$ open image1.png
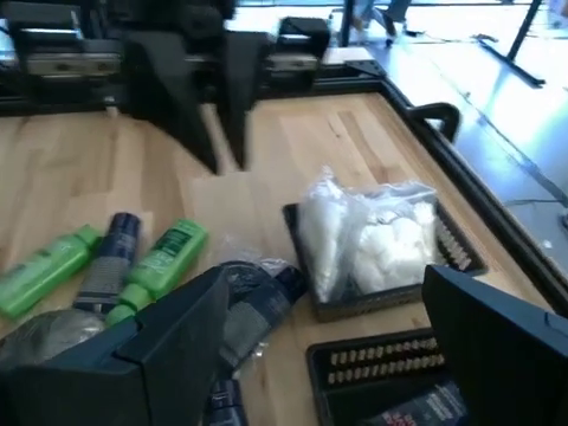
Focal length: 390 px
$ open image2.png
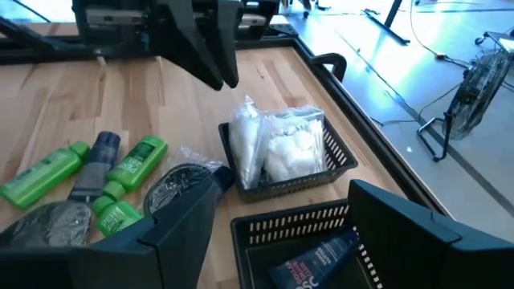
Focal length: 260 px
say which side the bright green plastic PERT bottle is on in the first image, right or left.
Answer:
Left.
